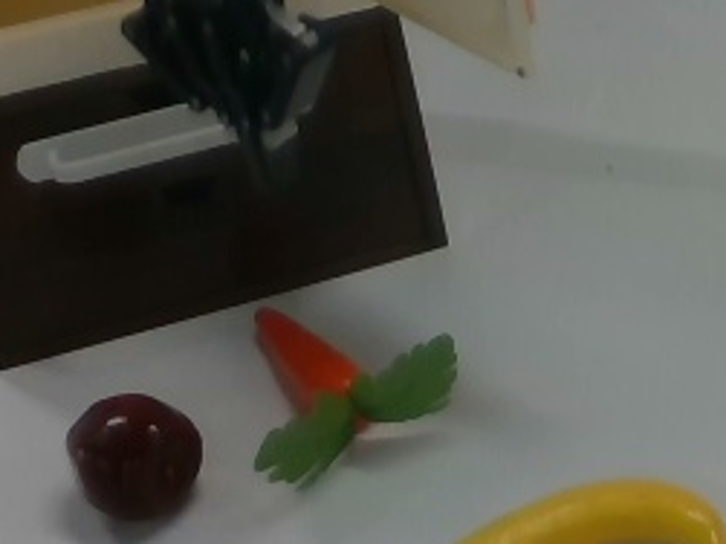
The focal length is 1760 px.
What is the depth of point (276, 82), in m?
0.829
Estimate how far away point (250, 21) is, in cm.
81.5
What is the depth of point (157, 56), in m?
0.875
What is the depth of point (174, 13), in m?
0.837
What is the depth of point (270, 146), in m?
0.873
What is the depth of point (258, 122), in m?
0.860
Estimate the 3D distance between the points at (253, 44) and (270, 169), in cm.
7.9
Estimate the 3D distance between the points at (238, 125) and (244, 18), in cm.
7.7
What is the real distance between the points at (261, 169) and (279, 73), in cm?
7.4
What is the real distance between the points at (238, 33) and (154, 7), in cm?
5.7
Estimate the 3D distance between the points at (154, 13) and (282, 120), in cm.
8.4
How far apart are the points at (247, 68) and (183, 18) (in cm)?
3.8
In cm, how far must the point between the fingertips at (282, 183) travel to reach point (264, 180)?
1.4
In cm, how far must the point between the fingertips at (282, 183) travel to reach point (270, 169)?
1.9
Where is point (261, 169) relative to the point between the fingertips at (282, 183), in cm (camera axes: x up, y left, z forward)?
0.7, 0.7, -1.7
